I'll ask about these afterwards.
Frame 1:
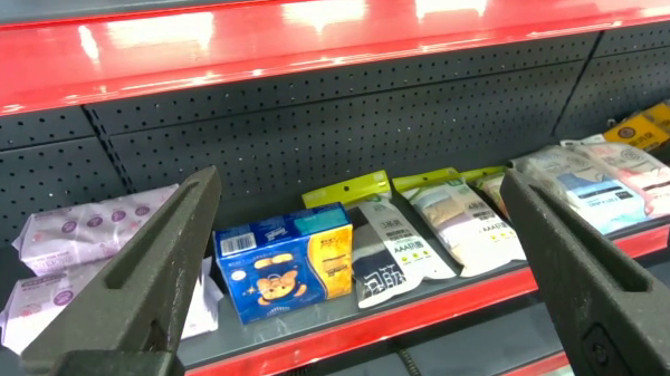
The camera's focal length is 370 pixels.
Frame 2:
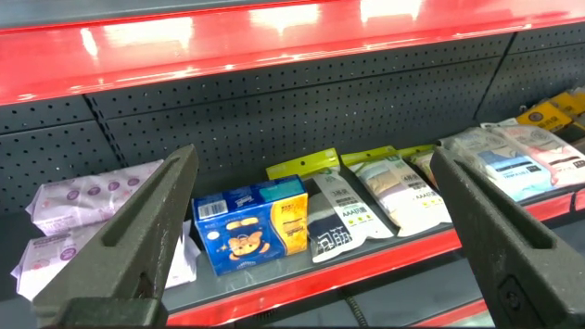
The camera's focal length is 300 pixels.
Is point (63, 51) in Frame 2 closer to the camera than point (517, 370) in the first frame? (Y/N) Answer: Y
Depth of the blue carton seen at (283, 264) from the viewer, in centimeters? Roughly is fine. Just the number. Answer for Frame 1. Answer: 44
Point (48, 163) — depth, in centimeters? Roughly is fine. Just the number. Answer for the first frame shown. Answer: 54
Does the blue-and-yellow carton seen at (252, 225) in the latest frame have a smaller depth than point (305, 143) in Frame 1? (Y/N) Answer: Y
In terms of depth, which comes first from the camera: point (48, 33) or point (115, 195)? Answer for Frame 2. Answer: point (48, 33)
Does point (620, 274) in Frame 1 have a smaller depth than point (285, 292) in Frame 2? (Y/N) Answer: Y
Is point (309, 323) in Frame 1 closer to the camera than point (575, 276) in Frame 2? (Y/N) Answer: N
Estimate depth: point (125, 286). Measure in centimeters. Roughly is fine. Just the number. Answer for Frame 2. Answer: 7
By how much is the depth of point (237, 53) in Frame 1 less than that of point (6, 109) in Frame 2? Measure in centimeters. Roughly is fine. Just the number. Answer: 28
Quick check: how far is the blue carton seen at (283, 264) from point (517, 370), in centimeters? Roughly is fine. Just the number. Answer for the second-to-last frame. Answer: 72
